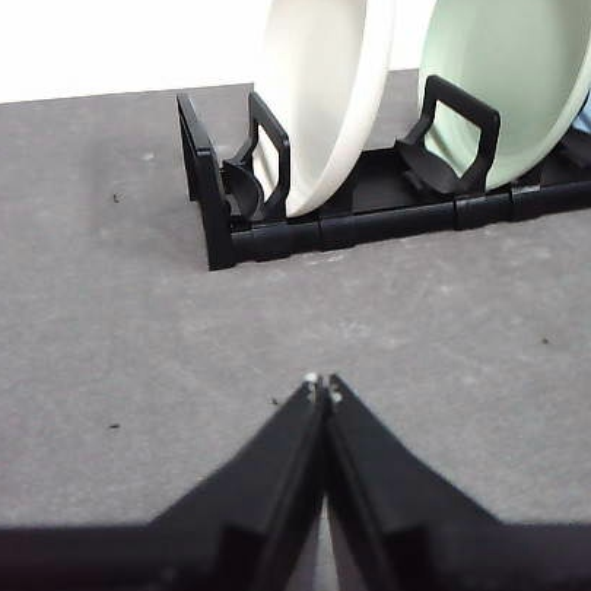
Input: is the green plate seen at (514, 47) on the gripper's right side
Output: yes
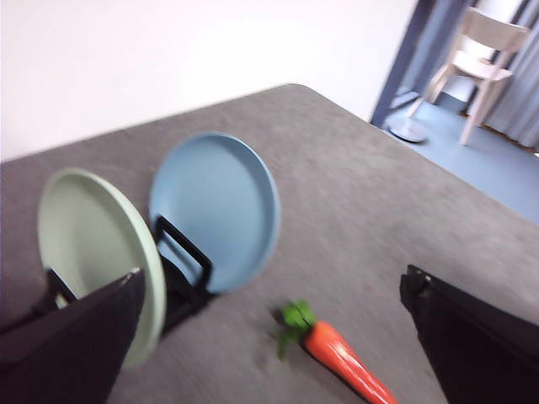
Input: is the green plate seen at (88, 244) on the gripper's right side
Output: no
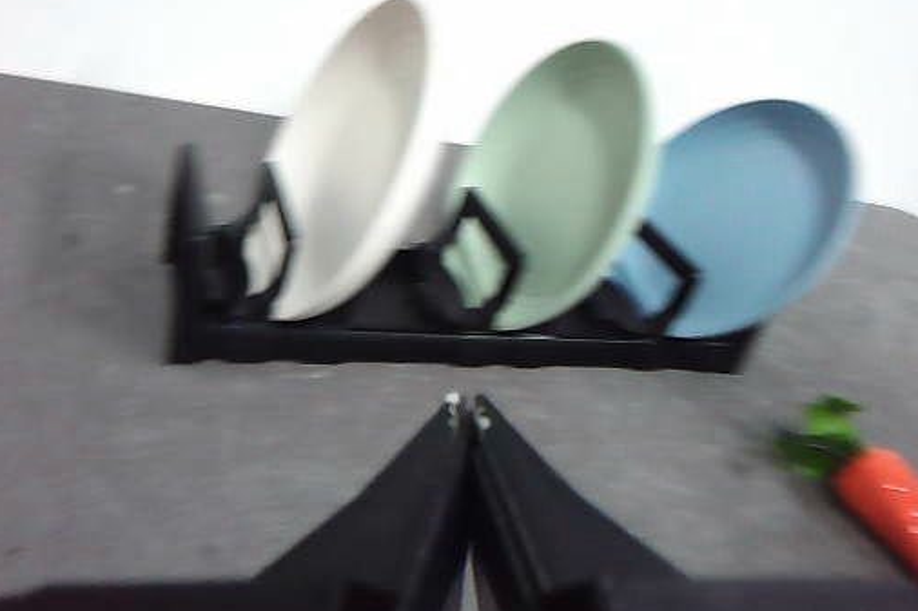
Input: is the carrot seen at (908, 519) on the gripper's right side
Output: yes
